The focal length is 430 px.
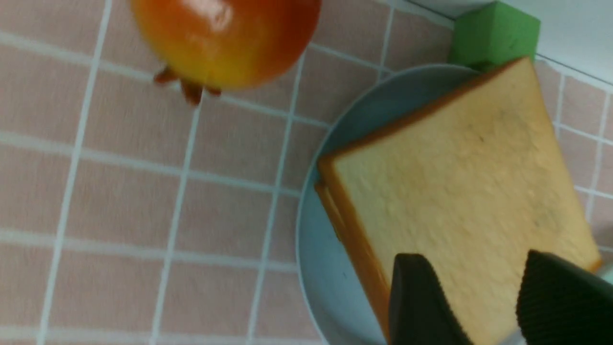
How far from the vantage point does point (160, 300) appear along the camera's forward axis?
8.81 inches

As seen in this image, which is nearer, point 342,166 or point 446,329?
point 446,329

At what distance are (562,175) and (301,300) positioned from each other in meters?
0.168

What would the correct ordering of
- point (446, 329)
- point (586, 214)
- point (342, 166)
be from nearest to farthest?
point (446, 329) < point (342, 166) < point (586, 214)

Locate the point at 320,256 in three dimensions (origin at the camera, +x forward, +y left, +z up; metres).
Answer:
(0.241, -0.006, -0.044)

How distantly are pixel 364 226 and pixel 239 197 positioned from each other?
0.235ft

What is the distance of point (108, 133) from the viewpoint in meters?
0.215

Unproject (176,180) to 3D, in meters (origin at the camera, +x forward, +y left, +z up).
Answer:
(0.226, 0.069, -0.001)

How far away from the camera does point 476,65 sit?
0.846 feet

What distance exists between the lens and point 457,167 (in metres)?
0.222

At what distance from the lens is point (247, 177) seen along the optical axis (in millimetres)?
236

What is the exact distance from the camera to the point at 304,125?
0.249 metres

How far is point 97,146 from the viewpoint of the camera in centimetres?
21.2

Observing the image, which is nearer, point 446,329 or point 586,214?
point 446,329

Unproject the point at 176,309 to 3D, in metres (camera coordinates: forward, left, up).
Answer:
(0.226, 0.069, -0.069)

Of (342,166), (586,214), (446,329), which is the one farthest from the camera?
(586,214)

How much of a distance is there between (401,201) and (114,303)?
150mm

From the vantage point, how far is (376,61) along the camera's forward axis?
0.267 meters

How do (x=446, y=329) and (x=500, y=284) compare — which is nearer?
(x=446, y=329)

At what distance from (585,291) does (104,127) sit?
0.206 metres

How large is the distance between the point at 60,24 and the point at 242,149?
104 millimetres

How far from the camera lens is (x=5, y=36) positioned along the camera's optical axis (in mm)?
197
